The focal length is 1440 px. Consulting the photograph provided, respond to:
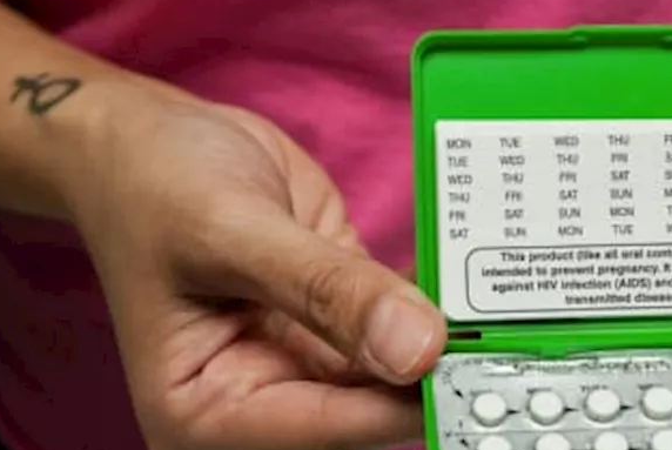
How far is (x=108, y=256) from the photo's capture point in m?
0.37

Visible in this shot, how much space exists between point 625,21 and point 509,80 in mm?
86

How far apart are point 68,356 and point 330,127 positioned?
0.12m

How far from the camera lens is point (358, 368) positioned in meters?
0.33

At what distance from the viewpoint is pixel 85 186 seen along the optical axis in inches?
15.4

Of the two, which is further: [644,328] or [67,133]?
[67,133]

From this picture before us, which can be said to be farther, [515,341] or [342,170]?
[342,170]

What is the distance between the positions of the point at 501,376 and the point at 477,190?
0.04 meters

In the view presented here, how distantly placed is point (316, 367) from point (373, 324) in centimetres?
5

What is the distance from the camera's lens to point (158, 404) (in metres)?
0.35

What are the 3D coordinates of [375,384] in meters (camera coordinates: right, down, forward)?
(0.01, 0.04, 0.33)

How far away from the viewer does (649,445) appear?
1.02ft

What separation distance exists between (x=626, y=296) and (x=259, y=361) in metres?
0.09

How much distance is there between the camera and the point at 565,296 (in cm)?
33

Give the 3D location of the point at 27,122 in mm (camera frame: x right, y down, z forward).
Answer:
(-85, -28, 410)

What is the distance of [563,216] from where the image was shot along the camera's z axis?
1.07ft

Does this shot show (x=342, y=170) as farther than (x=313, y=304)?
Yes

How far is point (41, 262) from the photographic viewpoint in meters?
0.46

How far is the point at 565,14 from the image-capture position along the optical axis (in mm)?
401

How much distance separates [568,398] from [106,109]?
0.50 ft

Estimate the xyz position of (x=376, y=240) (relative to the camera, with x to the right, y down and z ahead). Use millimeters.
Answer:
(12, 4, 421)
